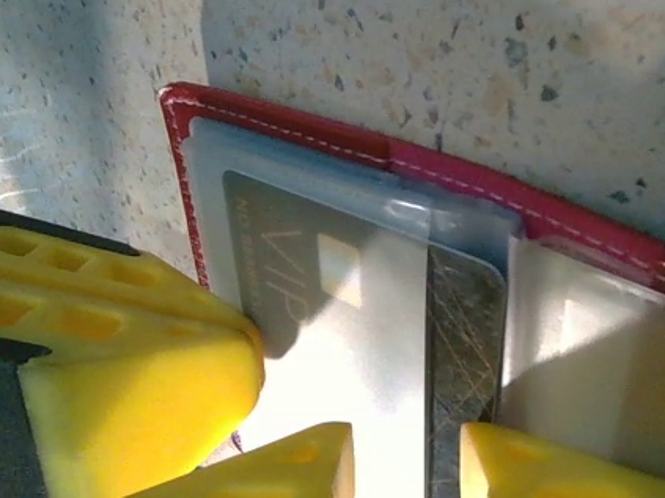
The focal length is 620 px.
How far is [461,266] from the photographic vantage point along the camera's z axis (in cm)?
7.9

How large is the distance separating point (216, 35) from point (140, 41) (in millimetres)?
33

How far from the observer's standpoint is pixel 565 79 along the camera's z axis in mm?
66

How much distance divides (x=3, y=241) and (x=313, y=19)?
76 millimetres

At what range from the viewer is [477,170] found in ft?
0.262

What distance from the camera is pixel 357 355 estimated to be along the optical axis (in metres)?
0.103

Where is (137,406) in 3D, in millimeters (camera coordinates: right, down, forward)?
(-29, 24, 98)

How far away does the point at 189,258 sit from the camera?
0.171m

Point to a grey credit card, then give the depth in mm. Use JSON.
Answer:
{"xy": [312, 281], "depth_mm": 105}

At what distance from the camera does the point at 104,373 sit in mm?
92

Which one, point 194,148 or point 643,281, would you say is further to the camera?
point 194,148

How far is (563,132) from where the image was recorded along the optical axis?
2.72 inches

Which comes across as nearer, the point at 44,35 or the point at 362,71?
the point at 362,71

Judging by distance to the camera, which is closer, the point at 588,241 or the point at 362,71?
the point at 588,241

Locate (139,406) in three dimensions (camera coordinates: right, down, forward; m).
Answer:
(-0.029, 0.024, 0.098)

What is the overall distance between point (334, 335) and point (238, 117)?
0.141 feet

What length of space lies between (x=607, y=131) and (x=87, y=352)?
77 mm

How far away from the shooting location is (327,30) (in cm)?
9.3
